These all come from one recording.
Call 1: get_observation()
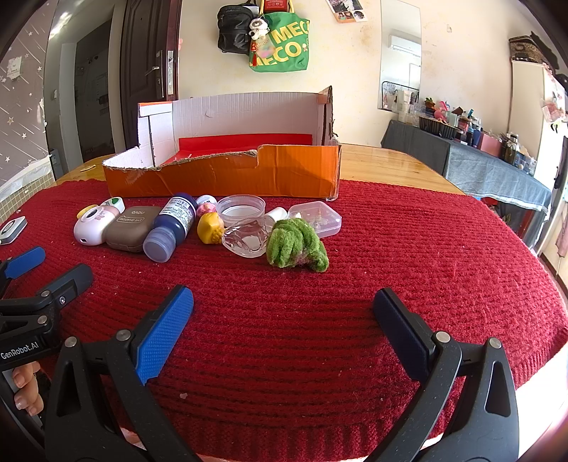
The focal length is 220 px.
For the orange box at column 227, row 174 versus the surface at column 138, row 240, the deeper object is the orange box at column 227, row 174.
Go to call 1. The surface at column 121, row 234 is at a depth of 5 inches.
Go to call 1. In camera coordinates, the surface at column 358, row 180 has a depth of 10 inches.
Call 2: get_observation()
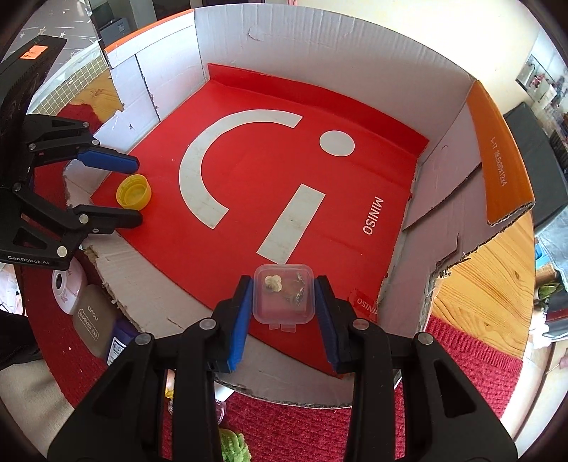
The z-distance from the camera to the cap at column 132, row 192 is 6 inches.
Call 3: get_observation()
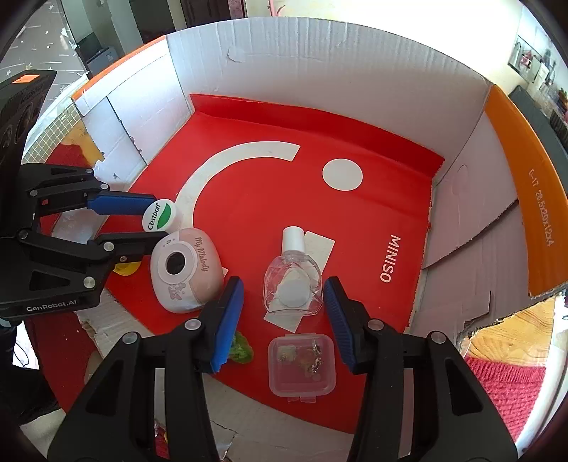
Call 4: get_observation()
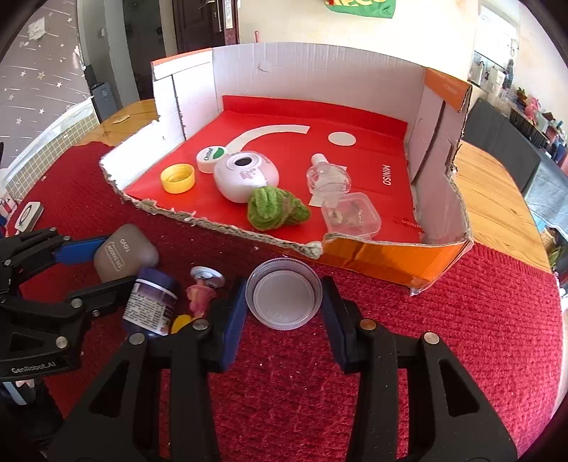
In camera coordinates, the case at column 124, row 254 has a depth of 5 inches.
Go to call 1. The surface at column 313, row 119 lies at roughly 14 inches from the camera.
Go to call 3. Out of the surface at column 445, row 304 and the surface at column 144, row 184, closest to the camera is the surface at column 445, row 304.
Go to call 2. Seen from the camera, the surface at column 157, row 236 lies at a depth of 6 inches.
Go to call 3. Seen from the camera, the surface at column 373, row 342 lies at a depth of 3 inches.
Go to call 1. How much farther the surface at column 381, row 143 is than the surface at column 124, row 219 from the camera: 44 inches.
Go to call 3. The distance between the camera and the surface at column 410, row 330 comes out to 4 inches.
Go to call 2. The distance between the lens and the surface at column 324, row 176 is 7 inches.
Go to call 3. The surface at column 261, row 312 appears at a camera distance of 5 inches.
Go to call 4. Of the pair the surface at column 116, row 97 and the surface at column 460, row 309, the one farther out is the surface at column 116, row 97.
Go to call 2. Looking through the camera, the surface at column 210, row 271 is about 5 inches away.
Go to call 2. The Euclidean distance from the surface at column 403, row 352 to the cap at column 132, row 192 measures 8 inches.
